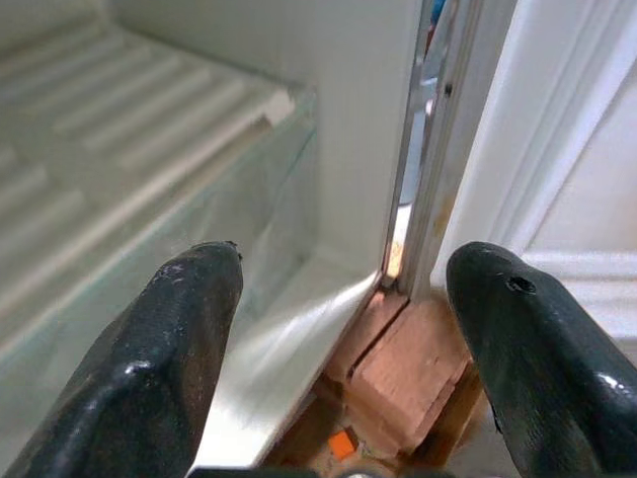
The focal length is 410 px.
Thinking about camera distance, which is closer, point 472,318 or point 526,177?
point 472,318

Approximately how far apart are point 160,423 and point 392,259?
440mm

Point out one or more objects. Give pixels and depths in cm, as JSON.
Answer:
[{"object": "bricks", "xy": [408, 372], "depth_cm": 49.2}]

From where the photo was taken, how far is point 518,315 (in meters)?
0.072

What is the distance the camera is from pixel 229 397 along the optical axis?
405 mm

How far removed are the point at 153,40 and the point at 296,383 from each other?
0.348 metres

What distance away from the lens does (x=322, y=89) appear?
0.352 metres

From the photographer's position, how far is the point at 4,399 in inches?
8.61

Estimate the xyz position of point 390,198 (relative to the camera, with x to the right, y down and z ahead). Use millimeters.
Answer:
(74, -41, 415)

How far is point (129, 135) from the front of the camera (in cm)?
26.7

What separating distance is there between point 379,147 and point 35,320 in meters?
0.287

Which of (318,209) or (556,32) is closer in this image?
(556,32)

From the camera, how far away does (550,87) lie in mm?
242

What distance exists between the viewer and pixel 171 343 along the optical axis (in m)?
0.062

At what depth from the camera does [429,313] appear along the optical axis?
0.536 m

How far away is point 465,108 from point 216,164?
0.190 metres

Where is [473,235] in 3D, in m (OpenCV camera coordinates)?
(0.142, -0.003, 0.372)

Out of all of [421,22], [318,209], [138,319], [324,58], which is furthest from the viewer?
[318,209]
